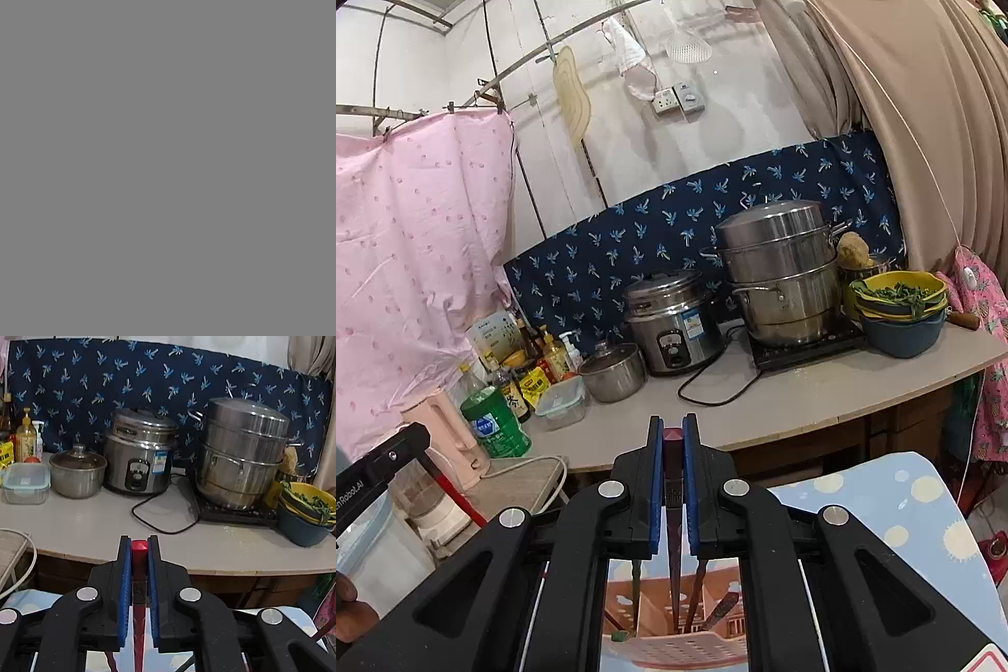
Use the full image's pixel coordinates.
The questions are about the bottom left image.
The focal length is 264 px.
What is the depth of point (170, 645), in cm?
6.2
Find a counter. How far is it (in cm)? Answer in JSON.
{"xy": [184, 538], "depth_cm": 69.9}
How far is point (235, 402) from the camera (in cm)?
71.7
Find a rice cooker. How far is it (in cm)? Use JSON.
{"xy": [141, 457], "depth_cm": 81.5}
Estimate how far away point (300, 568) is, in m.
0.604
